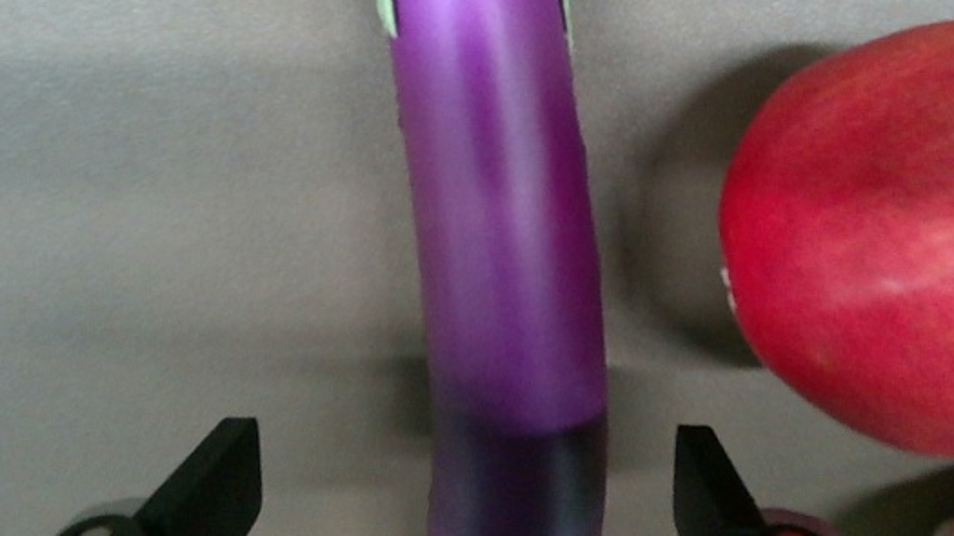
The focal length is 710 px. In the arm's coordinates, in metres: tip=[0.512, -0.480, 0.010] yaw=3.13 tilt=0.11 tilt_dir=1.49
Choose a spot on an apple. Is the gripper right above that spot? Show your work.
Apple: at (916, 235)
Going straight down, the gripper lands at: (468, 464)
Gap right in the picture ≈ 0.069 m
Gap up in the picture ≈ 0.067 m
Picture right, in the arm's axes = (cos(yaw), sin(yaw)) = (cos(3.13), sin(3.13)) = (-1.000, 0.012)
Picture up, in the arm's axes = (-sin(yaw), cos(yaw)) = (-0.012, -1.000)
Move = gap right × picture right + gap up × picture up = 0.069 × (-1.000, 0.012) + 0.067 × (-0.012, -1.000) = (-0.070, -0.066) m
Goal = tip + move = (0.512, -0.480) + (-0.070, -0.066) = (0.442, -0.546) m
Length of the move = √((-0.070)² + (-0.066)²) = 0.096 m
Lined up (within 0.02 m)? 0.096 ≥ 0.02, so no
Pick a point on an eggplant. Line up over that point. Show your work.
Eggplant: at (491, 211)
Going straight down, the gripper lands at: (468, 464)
Gap right in the picture ≈ 0.007 m
Gap up in the picture ≈ 0.065 m
Picture right, in the arm's axes = (cos(yaw), sin(yaw)) = (cos(3.13), sin(3.13)) = (-1.000, 0.012)
Picture up, in the arm's axes = (-sin(yaw), cos(yaw)) = (-0.012, -1.000)
Move = gap right × picture right + gap up × picture up = 0.007 × (-1.000, 0.012) + 0.065 × (-0.012, -1.000) = (-0.008, -0.065) m
Goal = tip + move = (0.512, -0.480) + (-0.008, -0.065) = (0.504, -0.545) m
Length of the move = √((-0.008)² + (-0.065)²) = 0.065 m
Lined up to begin with (within 0.02 m)? 0.065 ≥ 0.02, so no
